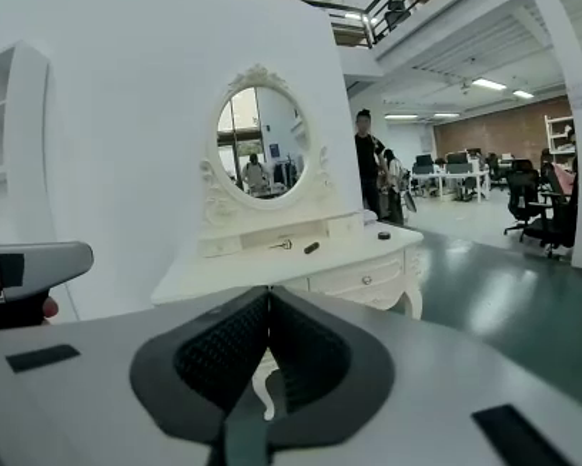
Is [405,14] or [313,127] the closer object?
[313,127]

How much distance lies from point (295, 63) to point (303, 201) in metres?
0.746

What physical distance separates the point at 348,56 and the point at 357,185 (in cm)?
246.7

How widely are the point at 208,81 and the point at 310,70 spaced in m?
0.550

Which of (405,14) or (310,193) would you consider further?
(405,14)

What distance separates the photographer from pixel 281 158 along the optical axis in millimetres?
1028

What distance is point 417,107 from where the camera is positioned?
406.8cm

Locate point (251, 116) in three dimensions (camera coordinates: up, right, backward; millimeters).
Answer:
(567, -189, -932)

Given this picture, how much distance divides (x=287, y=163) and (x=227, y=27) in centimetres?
79.3

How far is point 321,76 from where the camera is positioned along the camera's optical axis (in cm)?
97.2

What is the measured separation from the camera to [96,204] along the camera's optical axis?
0.812 meters

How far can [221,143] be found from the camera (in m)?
0.920

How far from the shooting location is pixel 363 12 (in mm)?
2275

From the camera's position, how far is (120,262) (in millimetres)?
913

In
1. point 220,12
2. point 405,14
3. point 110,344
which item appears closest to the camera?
point 110,344

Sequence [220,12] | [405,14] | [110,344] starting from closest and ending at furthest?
[110,344], [220,12], [405,14]

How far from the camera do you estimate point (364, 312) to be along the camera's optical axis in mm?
90

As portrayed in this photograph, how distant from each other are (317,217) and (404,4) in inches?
149.03

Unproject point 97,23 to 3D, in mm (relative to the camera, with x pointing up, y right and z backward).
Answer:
(1040, -1024, -515)

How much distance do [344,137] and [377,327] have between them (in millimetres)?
1192

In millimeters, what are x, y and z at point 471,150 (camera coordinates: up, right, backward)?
(1653, 4222, -3975)

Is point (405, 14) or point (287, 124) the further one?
point (405, 14)

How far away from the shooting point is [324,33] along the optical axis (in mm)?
914
